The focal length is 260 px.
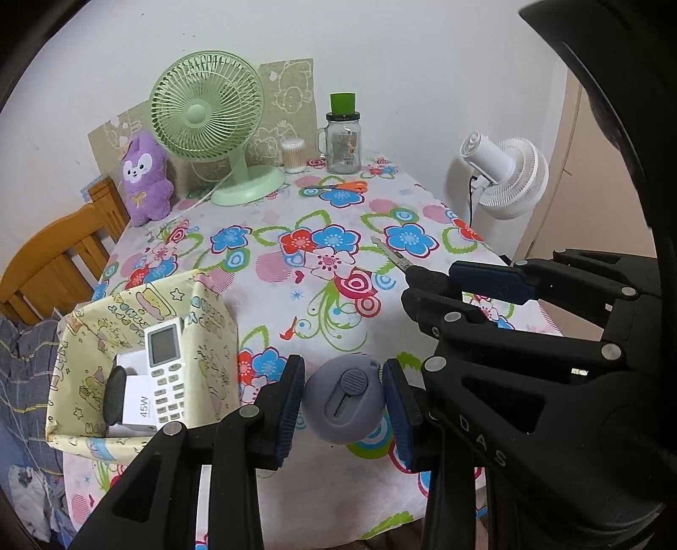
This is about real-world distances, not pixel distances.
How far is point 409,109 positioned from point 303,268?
59.3 cm

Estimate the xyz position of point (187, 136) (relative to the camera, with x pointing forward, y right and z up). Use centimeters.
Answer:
(31.7, -25.6, 26.5)

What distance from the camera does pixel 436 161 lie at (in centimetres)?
72.5

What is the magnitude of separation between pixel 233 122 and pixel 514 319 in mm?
496

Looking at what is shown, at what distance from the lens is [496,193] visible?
62.7 cm

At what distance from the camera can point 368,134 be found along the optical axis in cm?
61.0

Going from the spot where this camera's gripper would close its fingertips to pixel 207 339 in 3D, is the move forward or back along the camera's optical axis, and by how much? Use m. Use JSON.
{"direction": "forward", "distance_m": 0.051}

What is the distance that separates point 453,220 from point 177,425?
1.503 feet

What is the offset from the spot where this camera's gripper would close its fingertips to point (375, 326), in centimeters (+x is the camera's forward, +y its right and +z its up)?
(14.6, 3.7, 0.1)

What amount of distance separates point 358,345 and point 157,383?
0.200 metres

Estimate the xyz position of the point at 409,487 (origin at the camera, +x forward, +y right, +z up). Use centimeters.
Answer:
(16.8, 5.7, -15.9)

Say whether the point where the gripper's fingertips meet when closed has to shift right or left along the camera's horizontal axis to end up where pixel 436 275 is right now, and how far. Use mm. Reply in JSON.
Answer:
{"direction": "right", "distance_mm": 57}

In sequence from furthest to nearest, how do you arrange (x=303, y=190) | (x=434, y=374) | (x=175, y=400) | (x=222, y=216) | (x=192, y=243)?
(x=303, y=190)
(x=222, y=216)
(x=192, y=243)
(x=175, y=400)
(x=434, y=374)

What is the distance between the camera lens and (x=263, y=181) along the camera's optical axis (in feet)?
1.615

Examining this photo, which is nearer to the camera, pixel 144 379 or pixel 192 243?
pixel 144 379

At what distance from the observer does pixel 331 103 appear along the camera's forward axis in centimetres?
42.5

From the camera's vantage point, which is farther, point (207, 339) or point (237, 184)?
point (237, 184)

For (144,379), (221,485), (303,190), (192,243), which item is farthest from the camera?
(303,190)

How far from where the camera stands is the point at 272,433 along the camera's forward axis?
71mm

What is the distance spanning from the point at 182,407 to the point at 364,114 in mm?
714

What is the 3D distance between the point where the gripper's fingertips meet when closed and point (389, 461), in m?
0.126

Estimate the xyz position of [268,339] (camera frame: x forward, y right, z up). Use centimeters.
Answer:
(27.0, -7.8, -4.8)

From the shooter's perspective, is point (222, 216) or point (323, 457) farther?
point (222, 216)

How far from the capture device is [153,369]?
0.601 ft

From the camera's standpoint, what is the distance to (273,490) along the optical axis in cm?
16.9

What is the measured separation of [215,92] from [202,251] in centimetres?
26.4

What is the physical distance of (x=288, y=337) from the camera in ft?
0.893
